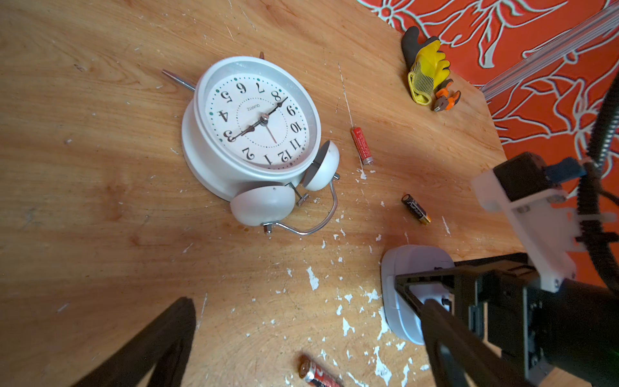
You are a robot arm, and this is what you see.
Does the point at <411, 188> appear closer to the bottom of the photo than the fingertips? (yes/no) no
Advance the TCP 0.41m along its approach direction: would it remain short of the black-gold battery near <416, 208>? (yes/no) no
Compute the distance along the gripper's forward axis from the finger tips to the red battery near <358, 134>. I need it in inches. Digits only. 8.8
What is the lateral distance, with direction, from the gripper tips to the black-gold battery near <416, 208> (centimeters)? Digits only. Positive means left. -14.2
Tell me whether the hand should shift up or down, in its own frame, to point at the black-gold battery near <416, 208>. down
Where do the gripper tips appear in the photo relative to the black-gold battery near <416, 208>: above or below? below
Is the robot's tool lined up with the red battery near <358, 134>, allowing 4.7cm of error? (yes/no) no
